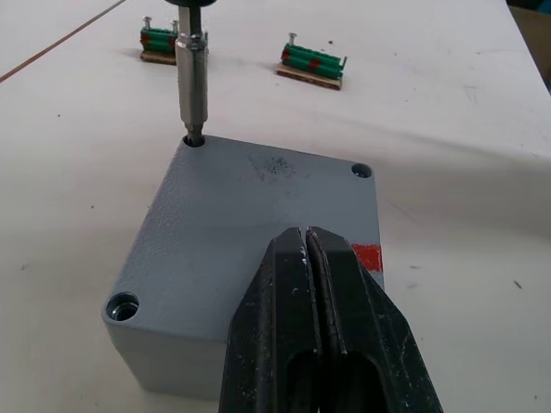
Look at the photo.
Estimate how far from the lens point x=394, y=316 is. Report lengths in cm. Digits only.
6.7
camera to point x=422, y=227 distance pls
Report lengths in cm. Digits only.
19.3
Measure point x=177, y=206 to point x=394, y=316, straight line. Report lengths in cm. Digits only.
7.0
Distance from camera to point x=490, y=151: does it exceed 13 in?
no
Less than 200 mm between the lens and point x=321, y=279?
yes
